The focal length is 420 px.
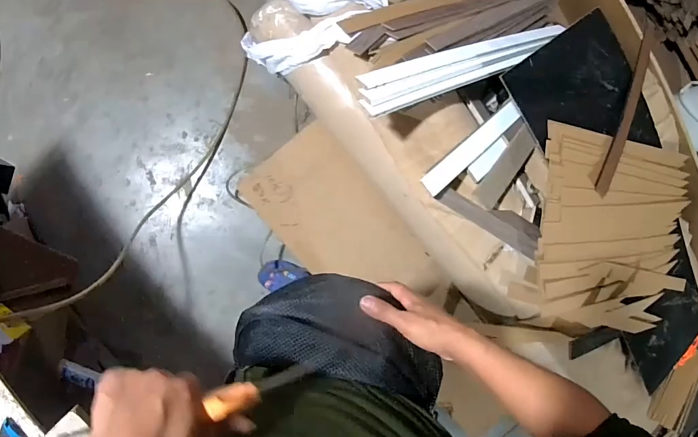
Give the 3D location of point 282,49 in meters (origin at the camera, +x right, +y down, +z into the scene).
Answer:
(-0.172, -0.432, 1.005)

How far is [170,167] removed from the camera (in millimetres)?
1231

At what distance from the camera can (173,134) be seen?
124.8 centimetres

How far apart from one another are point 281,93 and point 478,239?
28.76 inches

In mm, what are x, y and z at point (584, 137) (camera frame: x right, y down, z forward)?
(541, -185, 843)

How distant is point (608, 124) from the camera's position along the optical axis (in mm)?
878

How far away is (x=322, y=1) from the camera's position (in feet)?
2.999

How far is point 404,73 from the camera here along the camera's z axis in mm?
828

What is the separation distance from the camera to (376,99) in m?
0.800

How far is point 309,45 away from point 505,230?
0.657m

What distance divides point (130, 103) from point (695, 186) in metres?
1.848

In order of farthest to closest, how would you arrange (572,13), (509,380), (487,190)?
(572,13) → (487,190) → (509,380)

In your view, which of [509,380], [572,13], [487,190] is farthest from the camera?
[572,13]

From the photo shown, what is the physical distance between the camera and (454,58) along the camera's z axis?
2.892ft

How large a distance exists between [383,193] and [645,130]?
74.9 cm

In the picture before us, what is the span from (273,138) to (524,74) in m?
0.772

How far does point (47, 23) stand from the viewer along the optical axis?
120.8 centimetres

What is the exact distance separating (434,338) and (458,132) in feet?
2.196

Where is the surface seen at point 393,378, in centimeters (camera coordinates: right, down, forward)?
(4.5, 16.5, 40.8)

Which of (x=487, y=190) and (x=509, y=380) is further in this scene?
(x=487, y=190)

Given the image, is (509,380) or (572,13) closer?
(509,380)

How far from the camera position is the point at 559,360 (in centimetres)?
104.3
